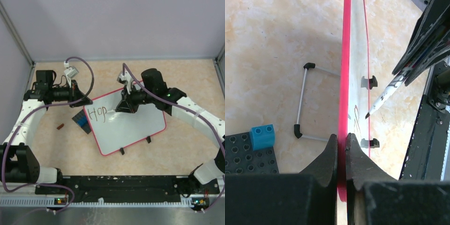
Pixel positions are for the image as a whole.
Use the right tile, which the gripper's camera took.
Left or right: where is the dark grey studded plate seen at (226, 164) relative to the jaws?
left
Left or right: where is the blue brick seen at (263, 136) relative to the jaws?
left
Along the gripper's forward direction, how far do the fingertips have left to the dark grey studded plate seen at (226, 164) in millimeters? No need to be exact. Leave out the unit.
49
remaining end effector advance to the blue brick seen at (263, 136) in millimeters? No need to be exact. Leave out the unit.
84
